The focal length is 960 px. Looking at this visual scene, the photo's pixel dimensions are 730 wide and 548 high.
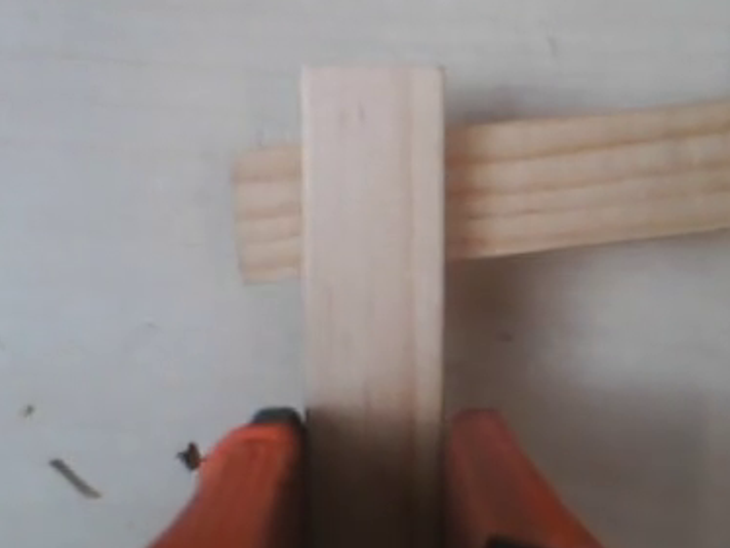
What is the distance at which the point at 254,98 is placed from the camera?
0.465ft

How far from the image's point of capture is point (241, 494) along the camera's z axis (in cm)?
9.3

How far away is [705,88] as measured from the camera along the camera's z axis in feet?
0.472

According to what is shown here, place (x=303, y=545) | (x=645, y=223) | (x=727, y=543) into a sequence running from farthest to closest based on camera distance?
(x=727, y=543)
(x=645, y=223)
(x=303, y=545)

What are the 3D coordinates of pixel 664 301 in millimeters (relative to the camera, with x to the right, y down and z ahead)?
(45, 4, 146)

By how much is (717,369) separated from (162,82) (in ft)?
0.308

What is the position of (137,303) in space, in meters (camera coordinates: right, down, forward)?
(-0.034, 0.004, 0.144)

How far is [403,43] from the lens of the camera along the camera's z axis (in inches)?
5.59

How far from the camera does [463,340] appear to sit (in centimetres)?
14.5

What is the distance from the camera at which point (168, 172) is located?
0.142 meters

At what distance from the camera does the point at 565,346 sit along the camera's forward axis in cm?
14.6

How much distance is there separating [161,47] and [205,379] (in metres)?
0.050

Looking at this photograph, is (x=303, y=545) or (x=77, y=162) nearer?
(x=303, y=545)

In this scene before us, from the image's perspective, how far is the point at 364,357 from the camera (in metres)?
0.112

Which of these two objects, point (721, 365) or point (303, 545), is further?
point (721, 365)

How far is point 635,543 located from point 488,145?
0.067m

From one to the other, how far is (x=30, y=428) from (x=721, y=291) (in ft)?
0.346

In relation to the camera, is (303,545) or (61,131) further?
(61,131)

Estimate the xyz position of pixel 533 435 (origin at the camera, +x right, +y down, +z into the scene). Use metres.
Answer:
(0.026, 0.024, 0.147)

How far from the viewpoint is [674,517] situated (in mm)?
149

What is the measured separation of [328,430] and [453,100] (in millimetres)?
55

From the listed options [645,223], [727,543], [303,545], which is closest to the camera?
[303,545]

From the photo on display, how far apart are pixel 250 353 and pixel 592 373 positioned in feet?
0.170
